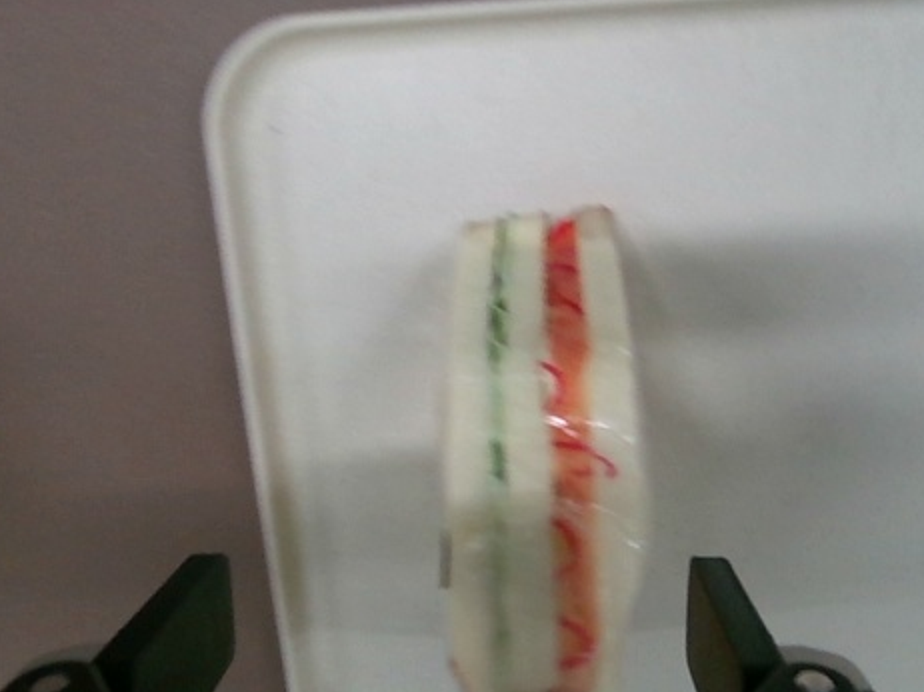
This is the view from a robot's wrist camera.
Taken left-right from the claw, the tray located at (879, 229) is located 125 millimetres right.
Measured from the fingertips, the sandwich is 24 millimetres away.
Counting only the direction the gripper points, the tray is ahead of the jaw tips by 92 millimetres.
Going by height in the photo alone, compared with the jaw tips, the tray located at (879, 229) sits higher.
